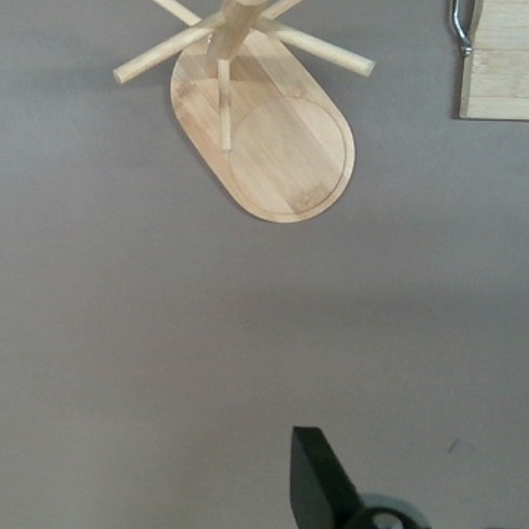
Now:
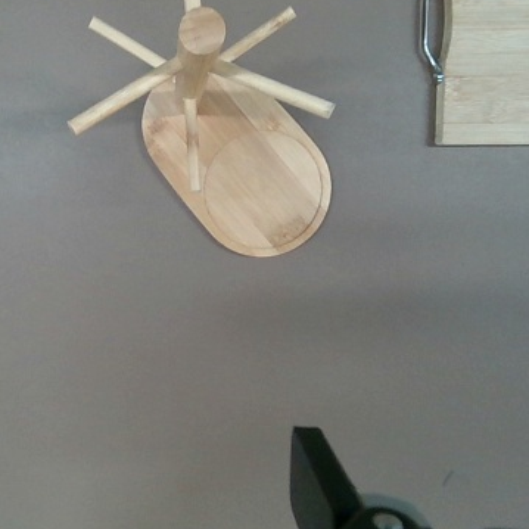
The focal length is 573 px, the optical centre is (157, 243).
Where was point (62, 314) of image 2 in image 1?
[84, 272]
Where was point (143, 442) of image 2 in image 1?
[159, 400]
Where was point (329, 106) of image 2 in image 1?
[369, 64]
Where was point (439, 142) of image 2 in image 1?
[464, 115]
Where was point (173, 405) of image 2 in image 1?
[189, 365]
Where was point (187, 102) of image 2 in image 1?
[221, 63]
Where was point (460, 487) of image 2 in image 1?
[465, 454]
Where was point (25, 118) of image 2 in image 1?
[55, 77]
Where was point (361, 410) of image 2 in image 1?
[373, 376]
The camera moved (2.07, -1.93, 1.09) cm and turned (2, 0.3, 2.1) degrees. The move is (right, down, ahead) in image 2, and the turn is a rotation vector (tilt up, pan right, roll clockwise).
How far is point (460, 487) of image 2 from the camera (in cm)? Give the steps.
Same point in image 1: (465, 454)
Lens distortion: small
Without the rotation = (465, 454) rotated by (-2, -0.3, -2.1) degrees = (473, 465)
Shift in y = 465 - 487 = -22 px
Pixels from centre = 465 - 243 = 222 px
Depth = (focal length * move down - pixels from centre * move ahead) / shift = (573 * (-1.93) - 222 * 1.09) / (-22) = (-1105.89 - 241.98) / (-22) = -1347.87 / (-22) = 61.3 cm
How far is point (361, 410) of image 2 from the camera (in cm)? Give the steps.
Same point in image 1: (373, 376)
Lens distortion: small
Without the rotation = (373, 376) rotated by (-2, -0.3, -2.1) degrees = (377, 389)
Shift in y = 389 - 410 = -21 px
Pixels from centre = 389 - 243 = 146 px
Depth = (focal length * move down - pixels from centre * move ahead) / shift = (573 * (-1.93) - 146 * 1.09) / (-21) = (-1105.89 - 159.14) / (-21) = -1265.03 / (-21) = 60.2 cm
